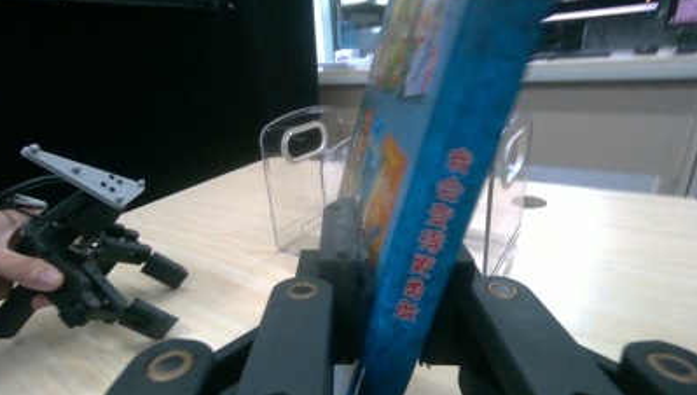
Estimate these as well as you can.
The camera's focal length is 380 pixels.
Q1. How far do you reckon point <109, 166> is from the book at <428, 177>? Tell me briefly.
A1. roughly 1449mm

Q2. Quick one: the book at <428, 177> or point <37, 285>, which is farther out from the camera? Tell me briefly.
A2. It would be point <37, 285>.

Q3. Does point <418, 388> lie beyond 100mm of the camera?
A3. Yes.

Q4. Let me know the depth of point <505, 245>. Tell me briefly.
A4. 370mm from the camera.

Q5. Give me the range from the camera to point <645, 65>. Tell me briefly.
A5. It's about 1317mm away.

